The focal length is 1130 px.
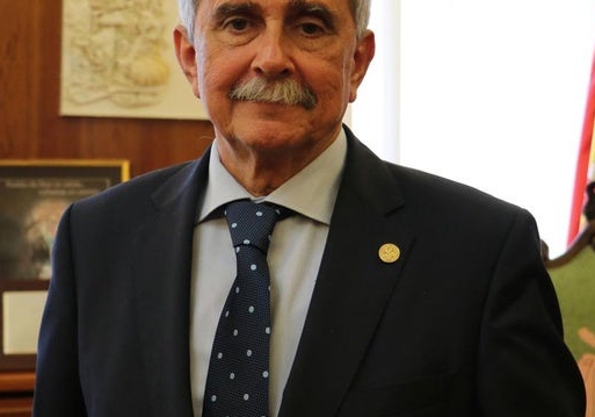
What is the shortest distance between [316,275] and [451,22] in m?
2.61

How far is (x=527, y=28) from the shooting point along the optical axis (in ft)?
13.2

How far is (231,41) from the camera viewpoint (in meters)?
1.48

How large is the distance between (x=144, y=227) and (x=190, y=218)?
79mm

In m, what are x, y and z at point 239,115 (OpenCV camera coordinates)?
(-0.08, -0.12, 1.48)

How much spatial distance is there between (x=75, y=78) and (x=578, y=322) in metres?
1.99

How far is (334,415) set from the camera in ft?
4.47

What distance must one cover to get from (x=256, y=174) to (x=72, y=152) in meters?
2.30

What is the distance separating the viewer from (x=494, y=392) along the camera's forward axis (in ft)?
4.57

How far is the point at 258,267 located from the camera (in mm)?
1466

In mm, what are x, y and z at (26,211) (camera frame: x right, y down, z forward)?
(-868, 11, 3629)

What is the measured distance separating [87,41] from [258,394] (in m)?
2.53

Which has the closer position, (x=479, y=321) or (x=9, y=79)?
(x=479, y=321)

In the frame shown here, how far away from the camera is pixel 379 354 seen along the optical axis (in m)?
1.40

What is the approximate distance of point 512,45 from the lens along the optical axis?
400 centimetres

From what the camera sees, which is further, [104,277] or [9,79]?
[9,79]

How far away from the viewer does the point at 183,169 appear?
169 cm

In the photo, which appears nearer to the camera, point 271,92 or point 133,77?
point 271,92

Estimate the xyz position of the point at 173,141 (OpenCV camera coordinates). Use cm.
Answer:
(-42, -23, 381)

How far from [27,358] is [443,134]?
5.22 feet

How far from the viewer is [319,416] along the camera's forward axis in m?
1.36
